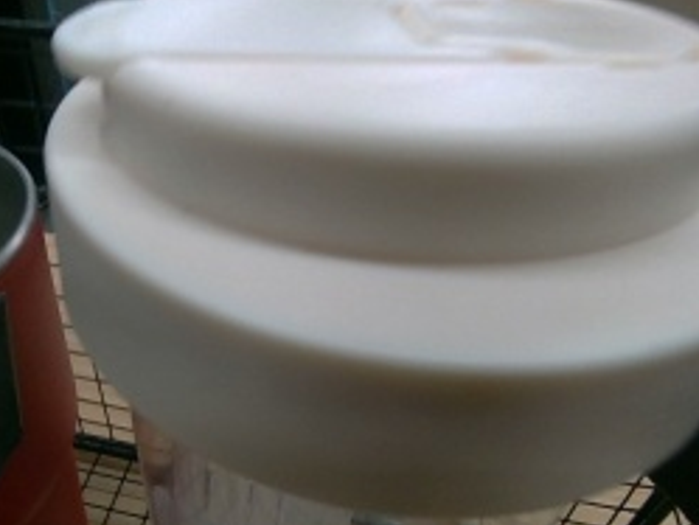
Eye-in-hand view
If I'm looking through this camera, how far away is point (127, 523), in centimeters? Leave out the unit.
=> 20.2
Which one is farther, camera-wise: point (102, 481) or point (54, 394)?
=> point (102, 481)
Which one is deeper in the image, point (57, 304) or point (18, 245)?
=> point (57, 304)
